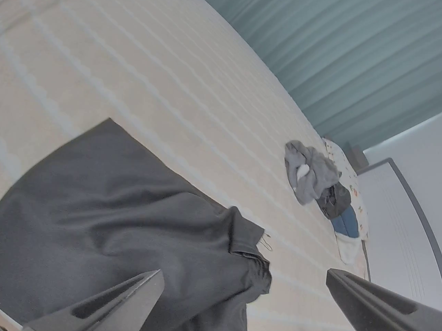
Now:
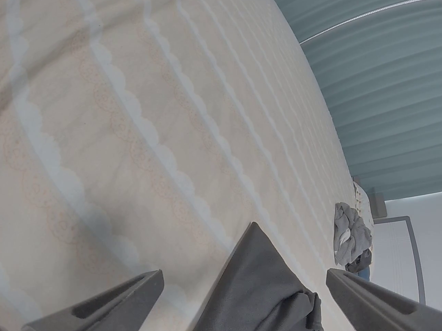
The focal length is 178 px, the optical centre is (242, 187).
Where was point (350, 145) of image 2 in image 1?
[310, 105]
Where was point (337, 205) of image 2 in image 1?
[287, 144]
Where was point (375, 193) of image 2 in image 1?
[351, 147]
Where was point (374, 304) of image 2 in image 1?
on the gripper
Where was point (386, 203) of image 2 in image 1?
[365, 152]
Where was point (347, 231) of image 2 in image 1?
[304, 166]
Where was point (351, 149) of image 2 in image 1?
[312, 108]
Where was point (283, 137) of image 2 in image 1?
[173, 69]
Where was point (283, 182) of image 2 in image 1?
[168, 99]
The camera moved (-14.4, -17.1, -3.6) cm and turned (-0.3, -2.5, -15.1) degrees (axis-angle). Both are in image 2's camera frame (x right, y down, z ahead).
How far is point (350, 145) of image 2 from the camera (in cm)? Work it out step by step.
Same point in image 1: (310, 105)
Lens distortion: too large to triangulate
Estimated depth ≈ 145.6 cm
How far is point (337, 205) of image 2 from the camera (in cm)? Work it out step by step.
Same point in image 1: (287, 144)
Lens distortion: too large to triangulate
Estimated depth ≈ 62.9 cm
